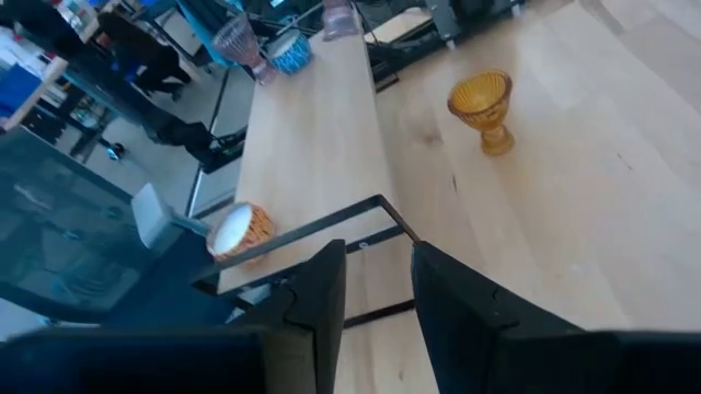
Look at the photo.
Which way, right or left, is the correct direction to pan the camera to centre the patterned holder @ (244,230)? left
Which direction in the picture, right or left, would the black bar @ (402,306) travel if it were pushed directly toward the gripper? left
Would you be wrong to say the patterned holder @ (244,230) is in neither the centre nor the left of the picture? yes
